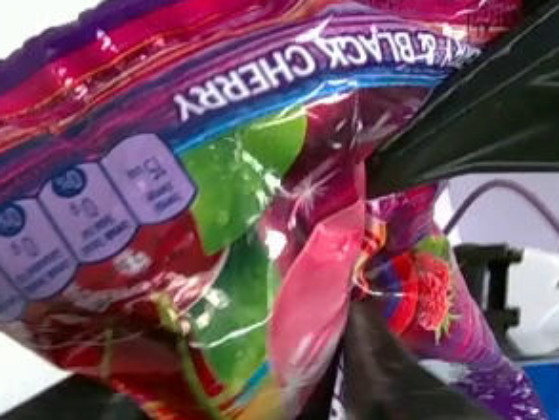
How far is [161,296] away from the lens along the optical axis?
10.2 centimetres

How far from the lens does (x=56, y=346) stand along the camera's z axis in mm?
107

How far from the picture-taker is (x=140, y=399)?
3.66 inches

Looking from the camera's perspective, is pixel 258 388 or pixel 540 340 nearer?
pixel 258 388

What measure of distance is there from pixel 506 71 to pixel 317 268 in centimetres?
4.9

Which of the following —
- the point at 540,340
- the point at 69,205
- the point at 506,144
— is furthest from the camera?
the point at 540,340

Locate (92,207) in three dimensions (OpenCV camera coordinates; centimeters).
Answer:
(-2.5, 0.0, 10.1)

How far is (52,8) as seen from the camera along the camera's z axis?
37.8 cm

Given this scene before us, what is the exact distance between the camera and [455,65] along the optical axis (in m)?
0.134

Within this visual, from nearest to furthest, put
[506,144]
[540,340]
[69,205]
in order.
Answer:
[69,205], [506,144], [540,340]

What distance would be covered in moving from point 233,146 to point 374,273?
6.6cm

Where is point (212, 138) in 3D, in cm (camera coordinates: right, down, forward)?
(-0.9, -1.0, 10.8)

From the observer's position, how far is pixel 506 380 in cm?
18.4

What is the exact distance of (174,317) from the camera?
102 millimetres

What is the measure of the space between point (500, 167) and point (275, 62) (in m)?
0.065

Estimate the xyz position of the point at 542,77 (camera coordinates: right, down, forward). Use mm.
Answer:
(48, -24, 136)

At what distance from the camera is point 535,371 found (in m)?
0.934

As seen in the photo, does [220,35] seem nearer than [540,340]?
Yes

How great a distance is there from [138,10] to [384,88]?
0.042 m

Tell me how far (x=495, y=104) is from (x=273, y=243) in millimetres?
52

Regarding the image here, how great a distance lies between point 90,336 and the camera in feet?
0.346

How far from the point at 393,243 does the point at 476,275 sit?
388mm
